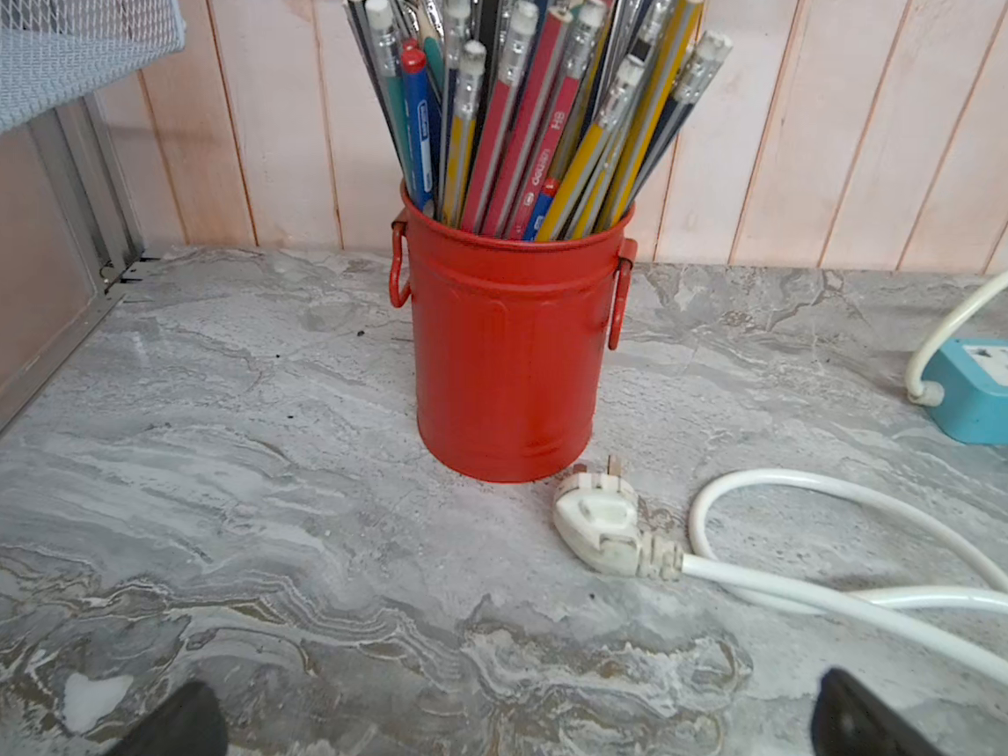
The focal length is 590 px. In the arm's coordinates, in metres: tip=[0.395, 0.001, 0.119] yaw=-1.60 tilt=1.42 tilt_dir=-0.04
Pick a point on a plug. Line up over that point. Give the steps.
Plug: at (602, 525)
Where the gripper would land: below the image
Gap right in the image ≈ 0.037 m
Gap up in the image ≈ 0.108 m
Image right, in the arm's axes = (cos(yaw), sin(yaw)) = (cos(-1.60), sin(-1.60)) = (-0.029, -1.000)
Image up, in the arm's axes = (-sin(yaw), cos(yaw)) = (1.000, -0.029)
Move = gap right × image right + gap up × image up = 0.037 × (-0.029, -1.000) + 0.108 × (1.000, -0.029) = (0.107, -0.040) m
New position = tip + move = (0.395, 0.001) + (0.107, -0.040) = (0.502, -0.039) m
Length of the move = √(0.107² + (-0.040)²) = 0.114 m
Lined up before moving (within 0.02 m)? 0.114 ≥ 0.02, so no
